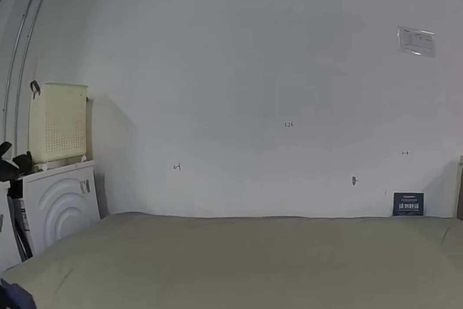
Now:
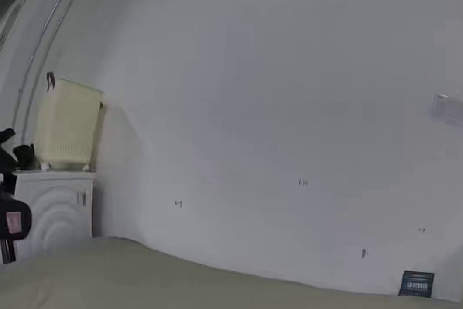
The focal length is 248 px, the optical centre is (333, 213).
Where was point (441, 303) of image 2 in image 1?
[433, 220]
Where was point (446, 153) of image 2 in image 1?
[418, 80]
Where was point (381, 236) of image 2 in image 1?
[367, 162]
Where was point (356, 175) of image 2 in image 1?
[336, 110]
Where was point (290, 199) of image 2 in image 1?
[278, 141]
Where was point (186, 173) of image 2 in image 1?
[179, 137]
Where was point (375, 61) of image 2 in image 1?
[340, 6]
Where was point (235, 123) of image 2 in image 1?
[218, 82]
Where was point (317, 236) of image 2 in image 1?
[308, 170]
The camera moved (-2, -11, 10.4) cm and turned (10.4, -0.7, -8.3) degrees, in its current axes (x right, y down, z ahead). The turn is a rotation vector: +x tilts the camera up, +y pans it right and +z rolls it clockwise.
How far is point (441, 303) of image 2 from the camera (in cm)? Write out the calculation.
In image 1: (433, 220)
Lens distortion: too large to triangulate
Estimated depth ~ 107.9 cm
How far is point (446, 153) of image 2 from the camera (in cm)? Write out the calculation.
In image 1: (418, 80)
Lens distortion: too large to triangulate
Estimated depth ~ 113.7 cm
